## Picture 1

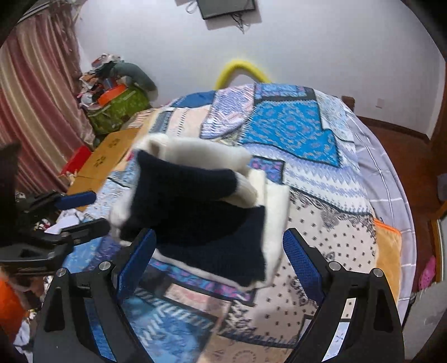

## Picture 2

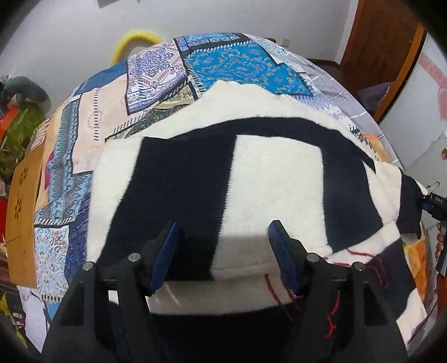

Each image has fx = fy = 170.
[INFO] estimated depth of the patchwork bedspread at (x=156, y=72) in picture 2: 14.6 inches
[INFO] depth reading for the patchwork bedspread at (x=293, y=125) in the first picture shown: 17.7 inches
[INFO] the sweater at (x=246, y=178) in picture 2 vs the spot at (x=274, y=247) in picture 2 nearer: the spot at (x=274, y=247) in picture 2
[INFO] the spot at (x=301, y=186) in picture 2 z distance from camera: 6.0 inches
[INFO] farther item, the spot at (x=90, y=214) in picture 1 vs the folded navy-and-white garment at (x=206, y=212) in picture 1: the spot at (x=90, y=214) in picture 1
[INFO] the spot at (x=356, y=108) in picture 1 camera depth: 40.8 inches
